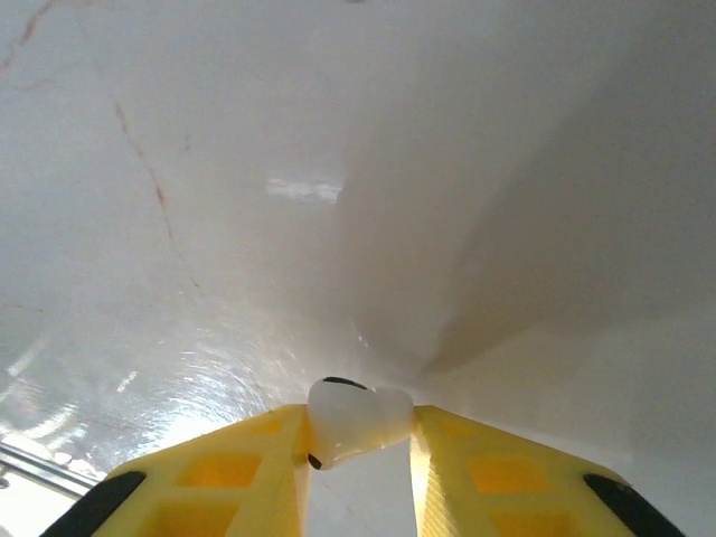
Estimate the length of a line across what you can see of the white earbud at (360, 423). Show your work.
Real span: about 2.0 cm
Edge pixels: (310, 423), (411, 423)
Apparent span = 411 - 310 = 101 px
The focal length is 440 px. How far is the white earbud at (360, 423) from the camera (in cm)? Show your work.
Distance = focal length * real span / apparent span = 440 * 2.0 / 101 = 8.7 cm
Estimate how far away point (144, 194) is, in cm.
9.0
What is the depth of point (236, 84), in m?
0.067
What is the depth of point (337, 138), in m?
0.067
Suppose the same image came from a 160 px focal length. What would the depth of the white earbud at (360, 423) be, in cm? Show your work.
Distance = focal length * real span / apparent span = 160 * 2.0 / 101 = 3.2 cm
